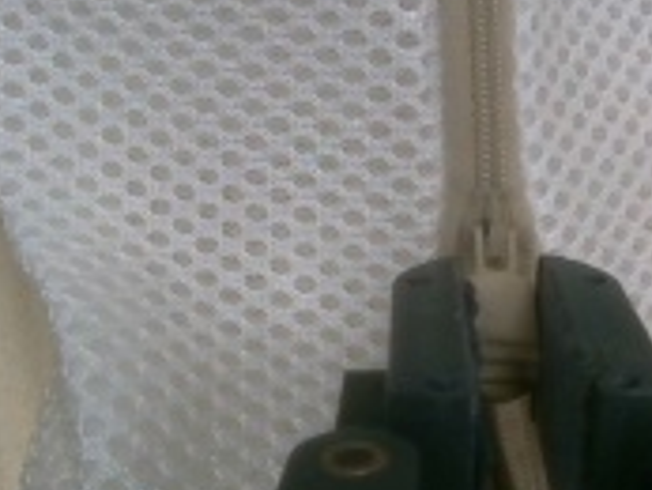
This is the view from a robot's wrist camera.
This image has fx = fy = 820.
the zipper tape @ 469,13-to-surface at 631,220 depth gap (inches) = 1.0
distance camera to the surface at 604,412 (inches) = 2.7
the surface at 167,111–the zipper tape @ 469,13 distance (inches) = 1.6
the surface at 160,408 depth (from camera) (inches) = 3.9
